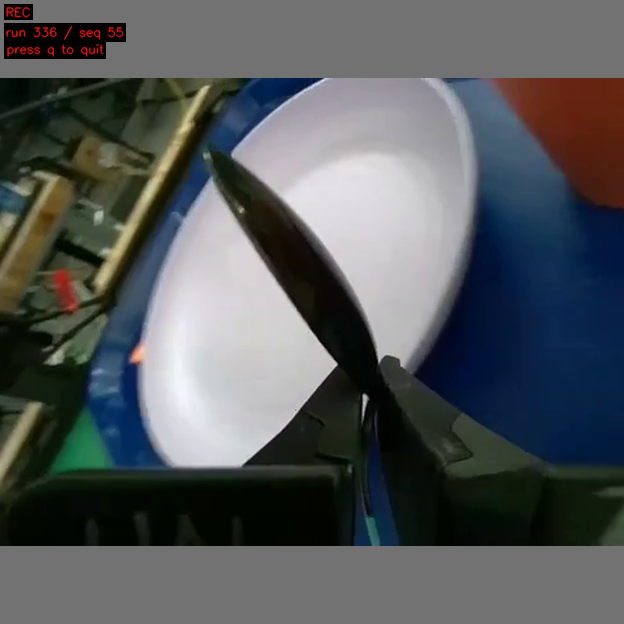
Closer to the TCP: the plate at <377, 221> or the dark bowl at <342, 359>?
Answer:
The nearer one: the dark bowl.
